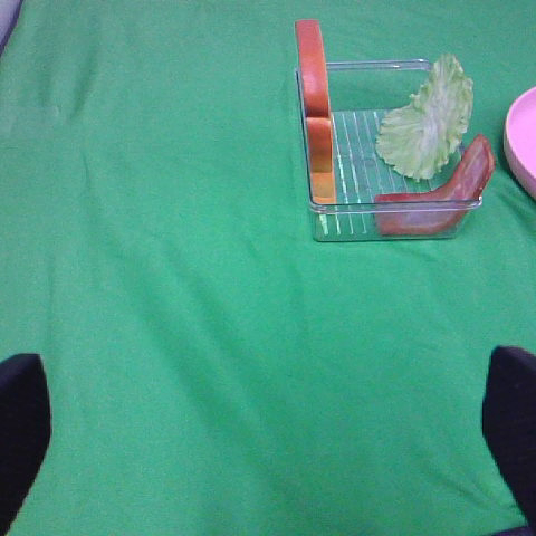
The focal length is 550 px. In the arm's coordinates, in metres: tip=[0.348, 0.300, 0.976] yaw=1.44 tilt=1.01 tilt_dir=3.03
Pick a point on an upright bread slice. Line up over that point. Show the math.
Upright bread slice: at (313, 106)
Where the gripper would land: below the image
Gap right in the image ≈ 0.035 m
Gap up in the image ≈ 0.284 m
Image right, in the arm's axes = (cos(yaw), sin(yaw)) = (cos(1.44), sin(1.44)) = (0.130, 0.991)
Image up, in the arm's axes = (-sin(yaw), cos(yaw)) = (-0.991, 0.130)
Move = gap right · image right + gap up · image up = 0.035 · (0.130, 0.991) + 0.284 · (-0.991, 0.130) = (-0.277, 0.072) m
New position = tip + move = (0.348, 0.300) + (-0.277, 0.072) = (0.071, 0.372) m
Distance to move = √((-0.277)² + 0.072²) = 0.286 m
Lined up before the move (within 0.02 m)? 0.286 ≥ 0.02, so no
